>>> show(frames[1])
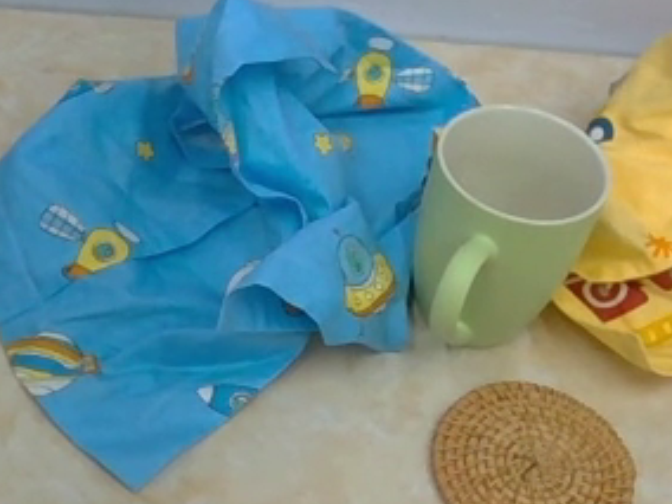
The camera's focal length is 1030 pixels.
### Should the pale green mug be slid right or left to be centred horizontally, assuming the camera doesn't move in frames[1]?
left

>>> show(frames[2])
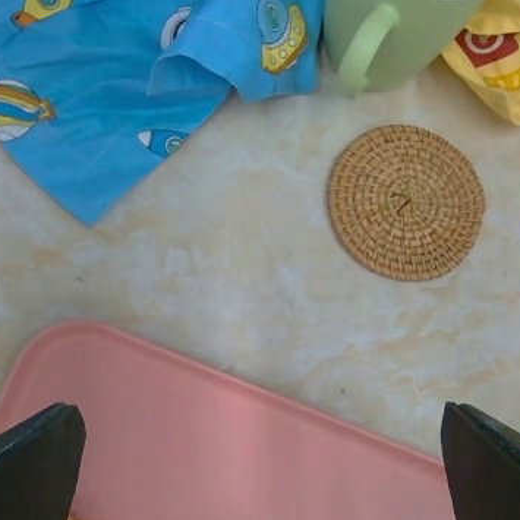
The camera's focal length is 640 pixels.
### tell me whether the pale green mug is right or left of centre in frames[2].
right

